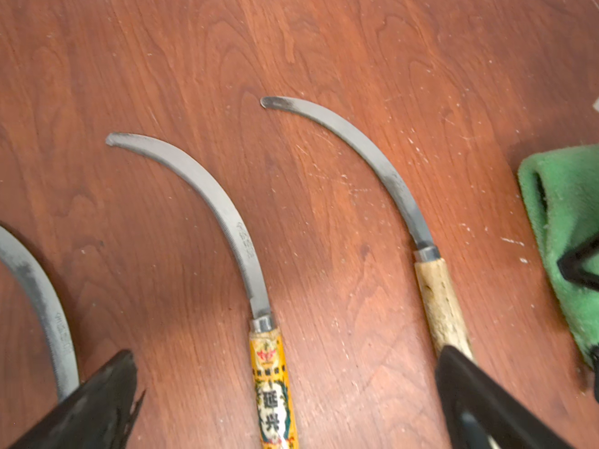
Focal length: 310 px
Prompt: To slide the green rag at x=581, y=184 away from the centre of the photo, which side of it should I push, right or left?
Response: left

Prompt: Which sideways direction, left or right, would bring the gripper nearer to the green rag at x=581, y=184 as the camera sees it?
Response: right

